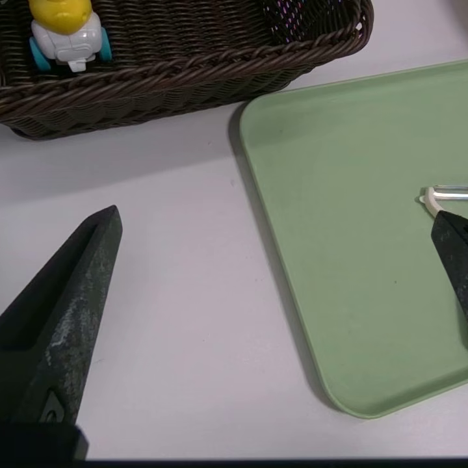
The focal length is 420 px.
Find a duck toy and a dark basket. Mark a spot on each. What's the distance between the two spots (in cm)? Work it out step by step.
Duck toy: pixel (69, 41), depth ~ 30.8 cm
Dark basket: pixel (199, 77), depth ~ 25.6 cm
Difference across the image ~ 11.2 cm
Depth difference = 30.8 - 25.6 = 5.2 cm
Total distance = sqrt(difference across the image**2 + depth difference**2) = sqrt(11.2**2 + 5.2**2) = 12.3 cm
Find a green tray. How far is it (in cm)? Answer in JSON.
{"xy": [352, 142], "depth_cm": 37.3}
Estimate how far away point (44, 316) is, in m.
0.082
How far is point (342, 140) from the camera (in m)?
0.372
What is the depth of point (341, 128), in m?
0.376
